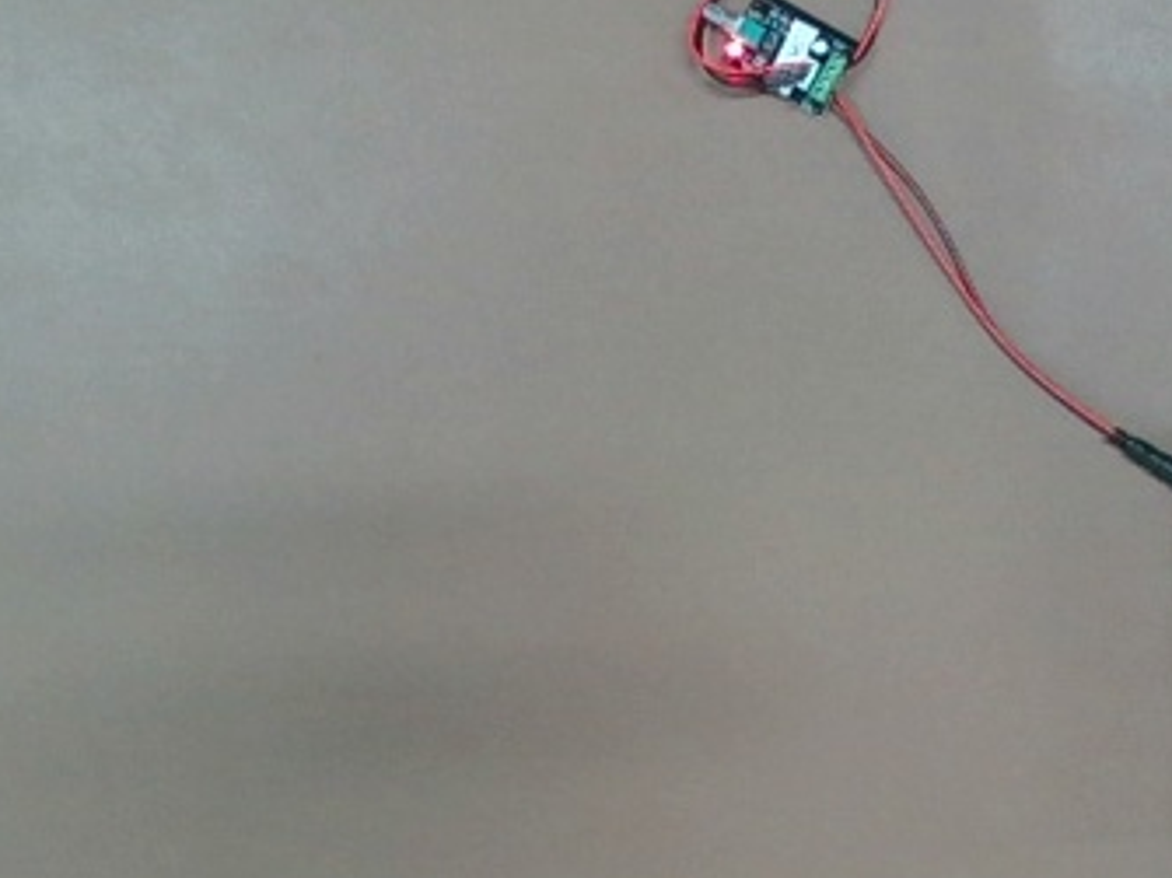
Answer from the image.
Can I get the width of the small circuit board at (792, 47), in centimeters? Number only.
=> 3.6
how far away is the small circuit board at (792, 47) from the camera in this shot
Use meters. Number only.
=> 0.570
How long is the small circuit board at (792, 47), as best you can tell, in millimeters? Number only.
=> 52
